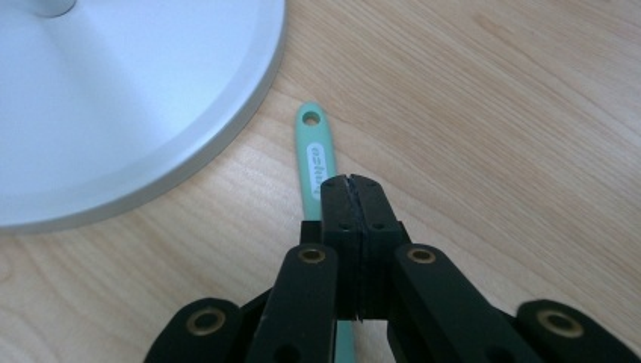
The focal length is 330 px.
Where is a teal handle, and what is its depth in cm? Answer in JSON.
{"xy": [315, 144], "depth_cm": 13.6}
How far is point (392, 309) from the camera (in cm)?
7.7
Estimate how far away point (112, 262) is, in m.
0.123
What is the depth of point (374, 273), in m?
0.079
